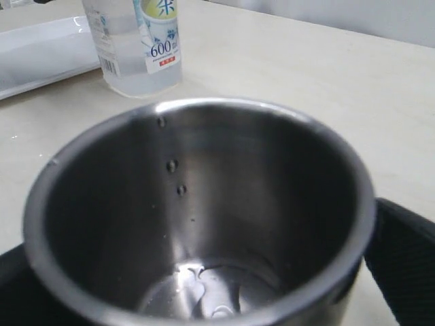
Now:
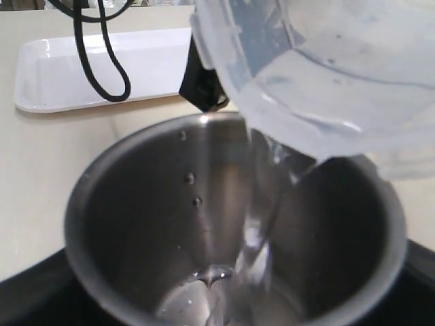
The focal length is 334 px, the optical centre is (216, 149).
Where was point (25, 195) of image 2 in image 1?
out of view
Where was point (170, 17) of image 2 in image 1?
[28, 16]
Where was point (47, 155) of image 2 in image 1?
out of view
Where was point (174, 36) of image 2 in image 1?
[36, 32]
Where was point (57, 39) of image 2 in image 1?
out of view
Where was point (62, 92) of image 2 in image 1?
out of view
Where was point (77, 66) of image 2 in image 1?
out of view
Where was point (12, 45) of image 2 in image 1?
out of view
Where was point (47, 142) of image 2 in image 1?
out of view
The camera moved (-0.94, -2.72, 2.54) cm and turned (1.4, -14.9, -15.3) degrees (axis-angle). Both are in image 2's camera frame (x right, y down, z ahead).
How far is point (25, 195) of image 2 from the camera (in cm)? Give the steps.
Same point in image 1: out of view, so can't triangulate
Depth ≈ 19.3 cm
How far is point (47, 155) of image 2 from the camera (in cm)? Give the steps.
Same point in image 1: out of view, so can't triangulate
Depth ≈ 22.7 cm
